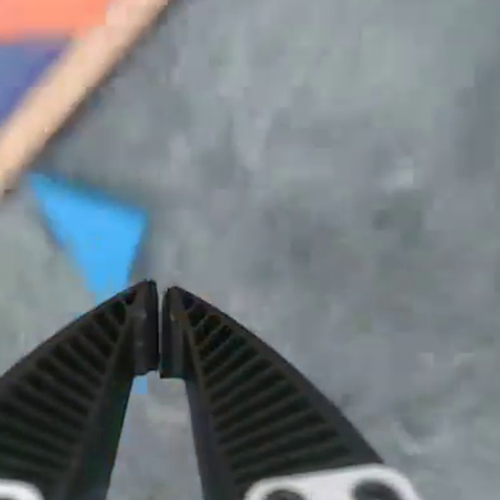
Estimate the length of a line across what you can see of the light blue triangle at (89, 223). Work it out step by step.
Actual size ≈ 2.0 cm
Edges: (61, 243), (120, 203)
Size in pixels = √((120 - 61)² + (243 - 203)²) = 71 px
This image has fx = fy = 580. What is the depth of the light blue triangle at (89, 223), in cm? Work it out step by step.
Distance = focal length × actual size / size in pixels = 580 × 2.0 / 71 = 16.3 cm
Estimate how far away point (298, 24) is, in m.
0.158
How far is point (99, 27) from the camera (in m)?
0.147
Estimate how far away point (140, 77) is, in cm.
15.9
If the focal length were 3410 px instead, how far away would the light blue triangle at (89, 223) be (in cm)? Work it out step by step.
Distance = focal length × actual size / size in pixels = 3410 × 2.0 / 71 = 96.1 cm
